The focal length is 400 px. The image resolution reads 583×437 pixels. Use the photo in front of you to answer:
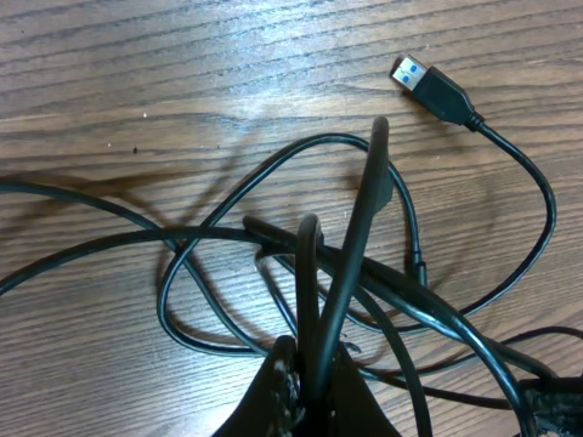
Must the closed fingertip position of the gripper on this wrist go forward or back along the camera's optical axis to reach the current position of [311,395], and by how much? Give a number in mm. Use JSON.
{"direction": "back", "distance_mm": 18}

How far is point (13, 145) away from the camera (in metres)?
0.163

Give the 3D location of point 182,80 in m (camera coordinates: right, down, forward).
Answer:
(-0.046, -0.058, 0.169)

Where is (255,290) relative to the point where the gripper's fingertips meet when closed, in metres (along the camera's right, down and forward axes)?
(-0.024, 0.003, 0.110)

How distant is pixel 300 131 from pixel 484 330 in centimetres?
18.0

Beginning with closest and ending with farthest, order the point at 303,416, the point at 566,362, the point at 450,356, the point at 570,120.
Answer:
the point at 303,416, the point at 570,120, the point at 450,356, the point at 566,362

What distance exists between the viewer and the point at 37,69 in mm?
157

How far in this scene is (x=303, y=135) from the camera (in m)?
0.187

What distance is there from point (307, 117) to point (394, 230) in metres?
0.078

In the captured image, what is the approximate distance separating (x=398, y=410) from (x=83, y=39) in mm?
265

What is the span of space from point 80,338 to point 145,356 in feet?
0.101

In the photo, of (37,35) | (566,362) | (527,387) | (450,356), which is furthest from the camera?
(566,362)

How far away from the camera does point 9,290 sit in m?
0.179

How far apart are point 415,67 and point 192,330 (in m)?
0.170

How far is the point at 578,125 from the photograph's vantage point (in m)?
0.221

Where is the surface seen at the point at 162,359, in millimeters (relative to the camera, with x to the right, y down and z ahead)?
(-66, 72, 205)

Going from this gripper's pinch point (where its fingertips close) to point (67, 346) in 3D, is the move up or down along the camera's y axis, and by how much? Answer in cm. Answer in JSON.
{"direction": "down", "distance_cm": 2.7}

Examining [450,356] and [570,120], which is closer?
[570,120]

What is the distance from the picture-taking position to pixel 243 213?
192 mm

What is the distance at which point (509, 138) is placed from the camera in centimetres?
21.3

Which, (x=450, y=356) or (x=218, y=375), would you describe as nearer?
(x=218, y=375)

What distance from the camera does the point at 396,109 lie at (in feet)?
0.635

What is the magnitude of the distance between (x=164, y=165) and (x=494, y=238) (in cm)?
19.0

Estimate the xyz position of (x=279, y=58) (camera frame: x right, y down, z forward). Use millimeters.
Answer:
(-5, -71, 175)

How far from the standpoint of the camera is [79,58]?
0.522 ft

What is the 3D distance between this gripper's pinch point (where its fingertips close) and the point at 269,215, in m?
0.107

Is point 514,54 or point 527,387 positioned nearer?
point 527,387
